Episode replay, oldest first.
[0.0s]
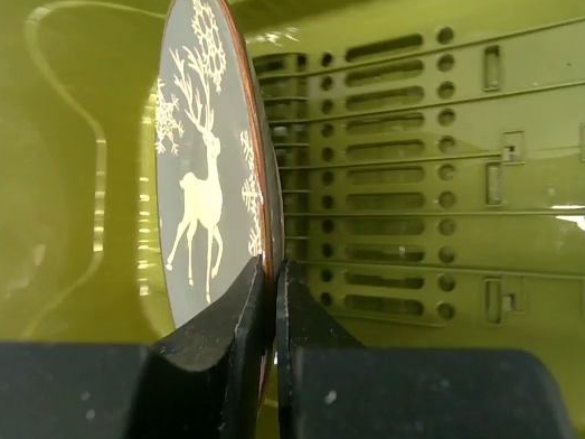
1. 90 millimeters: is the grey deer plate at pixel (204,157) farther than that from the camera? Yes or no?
yes
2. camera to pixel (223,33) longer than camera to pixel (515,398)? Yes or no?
yes
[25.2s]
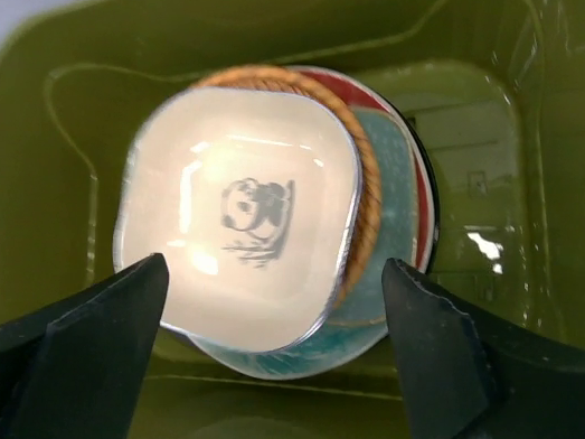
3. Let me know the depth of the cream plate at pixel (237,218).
256 millimeters
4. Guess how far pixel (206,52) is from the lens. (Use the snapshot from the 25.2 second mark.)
334 millimeters
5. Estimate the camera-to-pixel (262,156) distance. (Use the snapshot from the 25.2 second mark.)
253 millimeters
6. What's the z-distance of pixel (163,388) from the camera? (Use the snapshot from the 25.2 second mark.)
329 millimeters
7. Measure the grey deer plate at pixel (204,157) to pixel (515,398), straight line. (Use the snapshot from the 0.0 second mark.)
191 millimeters
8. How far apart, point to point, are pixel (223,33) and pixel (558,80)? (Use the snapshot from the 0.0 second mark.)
168 millimeters
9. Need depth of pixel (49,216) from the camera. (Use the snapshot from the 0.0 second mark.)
306 millimeters
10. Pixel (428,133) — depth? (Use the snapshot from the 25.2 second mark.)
333 millimeters
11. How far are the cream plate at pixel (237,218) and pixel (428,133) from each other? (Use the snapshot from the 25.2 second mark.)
170 millimeters
